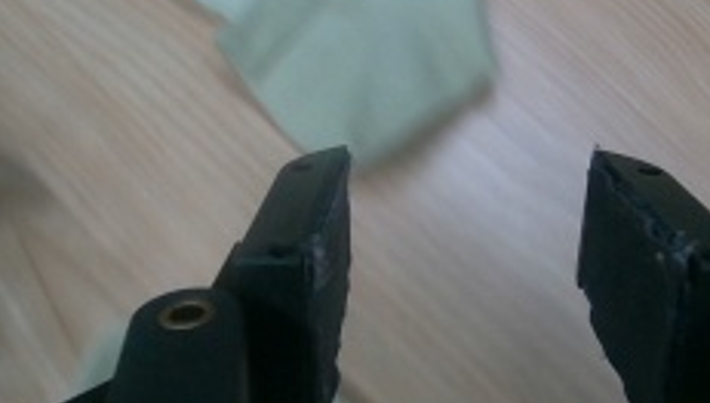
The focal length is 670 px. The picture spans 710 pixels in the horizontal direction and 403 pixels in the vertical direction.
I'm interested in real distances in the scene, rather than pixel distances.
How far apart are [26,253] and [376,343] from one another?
0.10 meters

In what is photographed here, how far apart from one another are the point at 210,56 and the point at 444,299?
4.18 inches

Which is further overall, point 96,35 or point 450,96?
point 96,35

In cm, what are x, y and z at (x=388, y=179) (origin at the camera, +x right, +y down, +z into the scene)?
(1.0, -0.6, 19.0)

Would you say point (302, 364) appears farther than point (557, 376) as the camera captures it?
No

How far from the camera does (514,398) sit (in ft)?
0.54

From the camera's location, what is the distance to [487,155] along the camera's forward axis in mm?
190

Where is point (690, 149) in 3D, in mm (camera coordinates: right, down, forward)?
(96, -15, 183)

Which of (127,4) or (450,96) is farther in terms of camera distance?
(127,4)

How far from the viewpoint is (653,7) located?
202 millimetres

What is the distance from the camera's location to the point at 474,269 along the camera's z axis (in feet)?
0.58

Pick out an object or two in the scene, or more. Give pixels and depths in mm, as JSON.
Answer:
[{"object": "folded sock", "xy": [345, 4], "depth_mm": 201}]

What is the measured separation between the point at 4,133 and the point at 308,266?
0.560ft

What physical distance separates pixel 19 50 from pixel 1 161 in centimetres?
4.0

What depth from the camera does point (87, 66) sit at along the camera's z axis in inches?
8.55

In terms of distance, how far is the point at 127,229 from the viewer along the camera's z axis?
0.637ft

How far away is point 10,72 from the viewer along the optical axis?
0.720ft

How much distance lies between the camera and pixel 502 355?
6.66 inches
